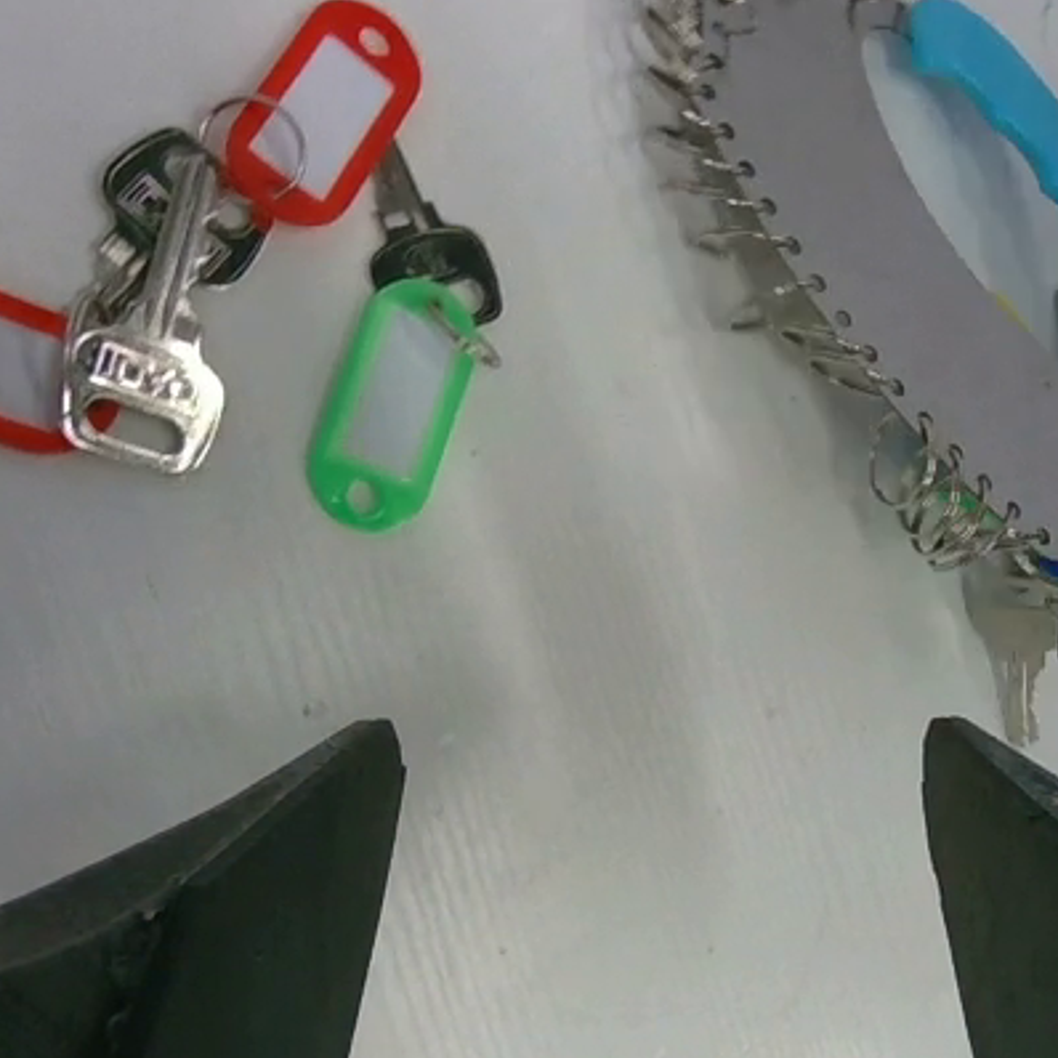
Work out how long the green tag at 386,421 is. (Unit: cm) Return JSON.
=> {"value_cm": 4.7}
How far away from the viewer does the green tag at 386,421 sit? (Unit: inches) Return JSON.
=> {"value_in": 7.5}
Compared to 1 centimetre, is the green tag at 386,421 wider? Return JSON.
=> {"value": true}
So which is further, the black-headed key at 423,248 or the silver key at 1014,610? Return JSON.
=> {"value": "silver key"}
